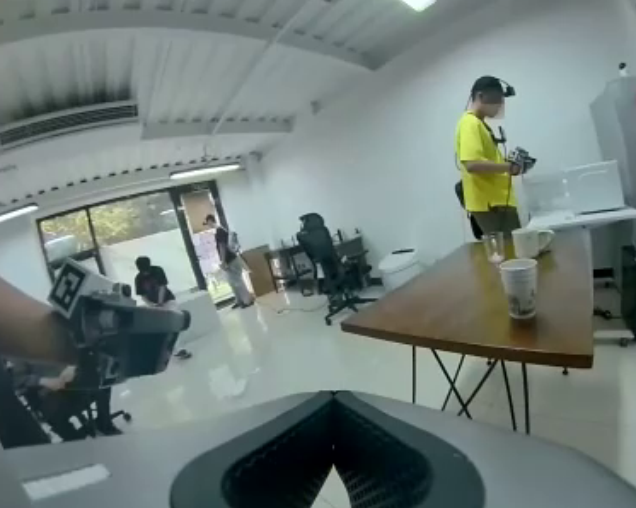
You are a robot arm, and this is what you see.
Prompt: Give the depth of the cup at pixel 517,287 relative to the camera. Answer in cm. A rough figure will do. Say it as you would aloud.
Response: Forty-two centimetres

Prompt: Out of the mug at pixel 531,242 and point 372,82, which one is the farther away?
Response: Point 372,82

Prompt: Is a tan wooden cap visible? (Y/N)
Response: N

